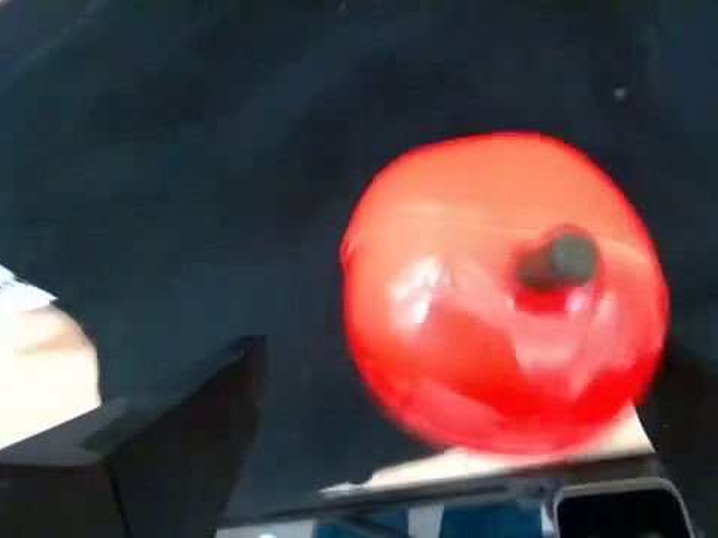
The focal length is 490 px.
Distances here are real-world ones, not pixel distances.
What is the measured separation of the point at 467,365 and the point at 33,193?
0.117 m

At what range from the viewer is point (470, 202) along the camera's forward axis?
76 mm

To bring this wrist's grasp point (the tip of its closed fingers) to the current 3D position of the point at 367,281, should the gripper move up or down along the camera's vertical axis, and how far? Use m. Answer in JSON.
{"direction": "up", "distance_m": 0.017}

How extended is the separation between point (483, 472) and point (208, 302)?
12.6 centimetres

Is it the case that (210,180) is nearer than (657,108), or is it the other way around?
(657,108)

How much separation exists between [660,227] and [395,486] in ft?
0.526

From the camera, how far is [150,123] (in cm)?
10.9

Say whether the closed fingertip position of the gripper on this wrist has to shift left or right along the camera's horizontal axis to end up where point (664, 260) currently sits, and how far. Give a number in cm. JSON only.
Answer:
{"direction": "right", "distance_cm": 4.3}

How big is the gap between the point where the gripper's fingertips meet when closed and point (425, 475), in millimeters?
111

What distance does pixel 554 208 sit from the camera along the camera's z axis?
0.239 ft

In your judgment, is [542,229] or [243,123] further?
[243,123]

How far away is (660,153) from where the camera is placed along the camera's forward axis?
0.278 feet

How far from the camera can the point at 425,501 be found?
8.21 inches

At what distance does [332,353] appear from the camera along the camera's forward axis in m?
0.133

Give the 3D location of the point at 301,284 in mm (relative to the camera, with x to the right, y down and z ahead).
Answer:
(-14, 4, 124)

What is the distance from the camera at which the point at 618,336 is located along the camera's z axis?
0.229 feet

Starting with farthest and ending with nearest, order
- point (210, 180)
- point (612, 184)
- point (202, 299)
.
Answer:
point (202, 299), point (210, 180), point (612, 184)

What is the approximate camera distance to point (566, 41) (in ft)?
0.261

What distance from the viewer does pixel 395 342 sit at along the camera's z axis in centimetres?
7.7

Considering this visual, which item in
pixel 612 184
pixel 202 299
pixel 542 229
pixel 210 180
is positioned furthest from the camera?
pixel 202 299

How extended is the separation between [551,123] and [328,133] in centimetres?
4.4

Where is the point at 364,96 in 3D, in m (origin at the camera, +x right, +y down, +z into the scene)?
(0.001, -0.033, 0.094)

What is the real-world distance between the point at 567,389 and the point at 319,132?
0.068 meters

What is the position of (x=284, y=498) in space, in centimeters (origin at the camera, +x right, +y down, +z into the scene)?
(-2.5, 7.8, 16.8)

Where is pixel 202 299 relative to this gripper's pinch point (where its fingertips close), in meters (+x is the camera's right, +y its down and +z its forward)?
(-0.062, -0.011, 0.026)

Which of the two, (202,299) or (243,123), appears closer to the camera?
(243,123)

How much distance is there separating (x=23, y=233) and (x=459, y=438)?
12.6 centimetres
